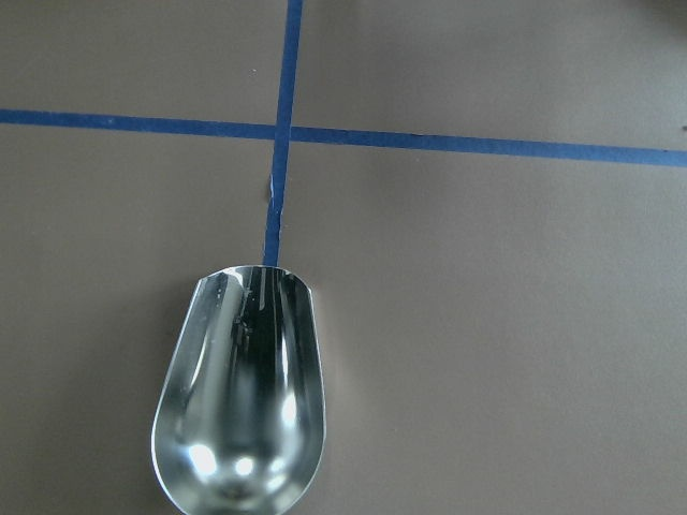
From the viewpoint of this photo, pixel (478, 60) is 0.33 m away.
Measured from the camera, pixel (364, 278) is 0.32 m away.
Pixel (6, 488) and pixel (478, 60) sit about 0.42 m from each other.
